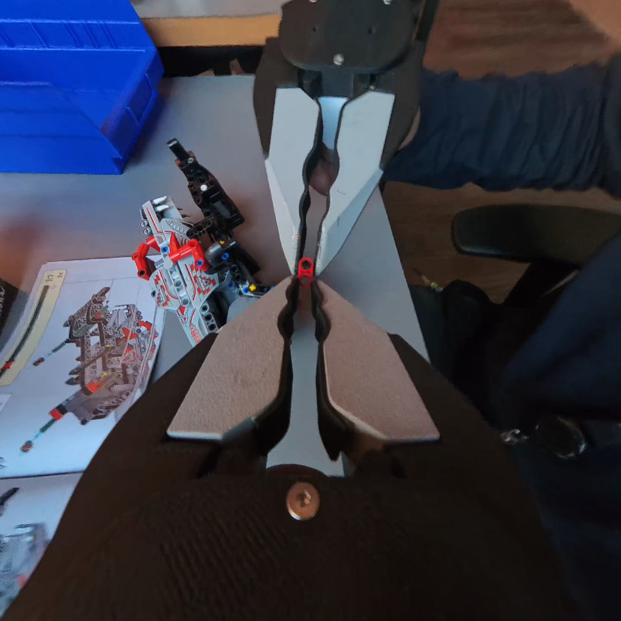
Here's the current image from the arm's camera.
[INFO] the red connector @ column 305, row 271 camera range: 6 in
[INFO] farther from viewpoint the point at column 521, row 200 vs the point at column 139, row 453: the point at column 521, row 200
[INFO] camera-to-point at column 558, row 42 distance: 80 in
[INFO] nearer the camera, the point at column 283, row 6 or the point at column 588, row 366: the point at column 283, row 6
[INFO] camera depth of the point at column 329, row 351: 4 in
